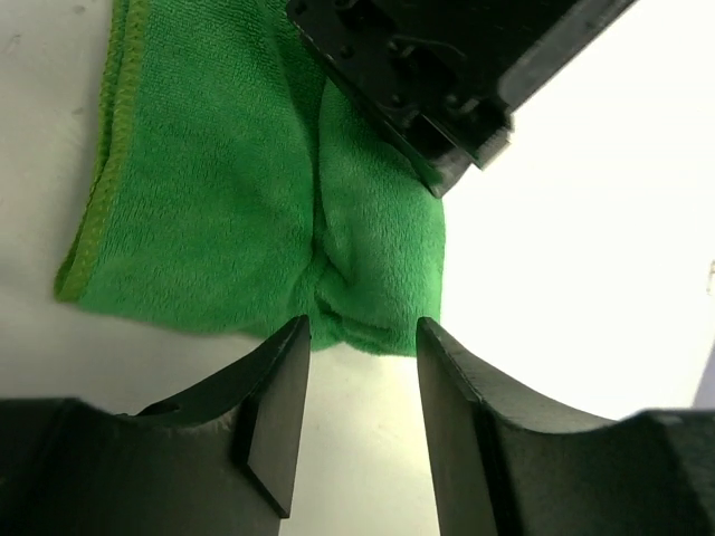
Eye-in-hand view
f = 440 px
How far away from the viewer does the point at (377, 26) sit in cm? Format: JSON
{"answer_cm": 10.3}
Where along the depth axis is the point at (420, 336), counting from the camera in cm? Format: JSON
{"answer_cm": 14.4}
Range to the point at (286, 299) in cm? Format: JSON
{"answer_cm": 17.7}
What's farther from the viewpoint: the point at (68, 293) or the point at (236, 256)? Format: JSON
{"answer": "point at (236, 256)"}
